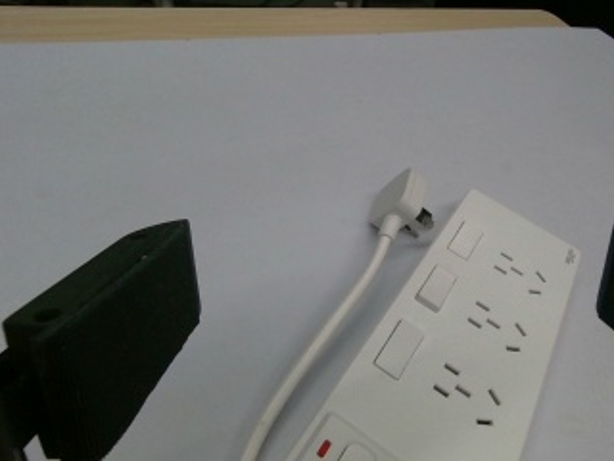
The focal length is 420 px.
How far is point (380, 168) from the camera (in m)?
0.320
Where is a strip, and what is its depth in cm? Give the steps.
Location: (463, 346)
Edges: (382, 320), (529, 421)
Span in the image = √((529 − 382)² + (421 − 320)²) = 178 px
Real span ≈ 8.4 cm
Distance from the camera = focal length × real span ÷ span in the image = 420 × 8.4 ÷ 178 = 19.8 cm
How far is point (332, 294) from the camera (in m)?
0.243
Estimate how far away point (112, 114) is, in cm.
29.1
